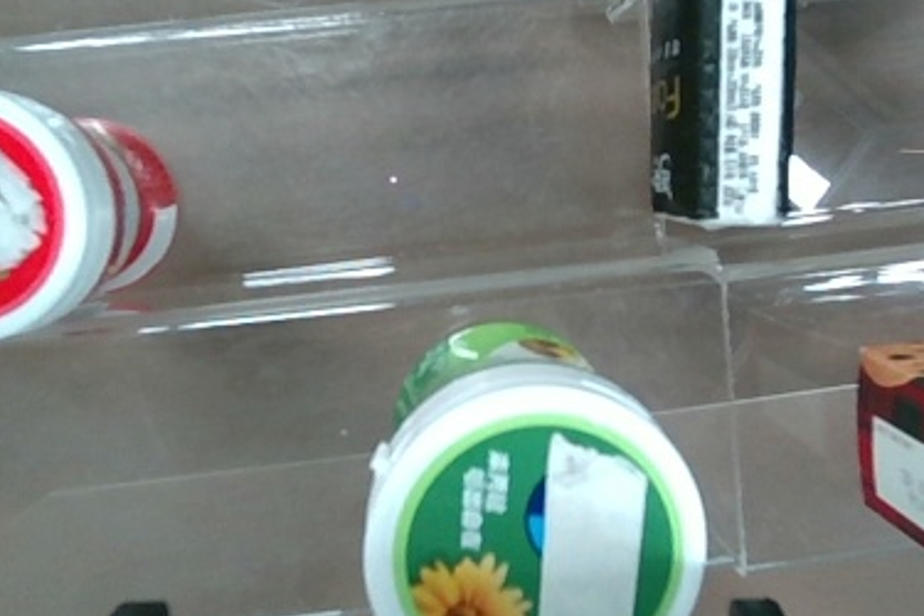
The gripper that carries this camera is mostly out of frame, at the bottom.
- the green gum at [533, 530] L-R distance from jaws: right by 0.013 m
